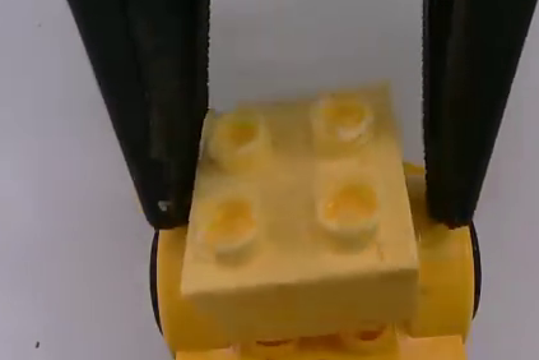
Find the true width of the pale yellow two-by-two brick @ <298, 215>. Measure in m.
Maybe 0.032 m.
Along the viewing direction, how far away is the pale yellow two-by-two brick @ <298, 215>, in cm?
About 7.2 cm from the camera.
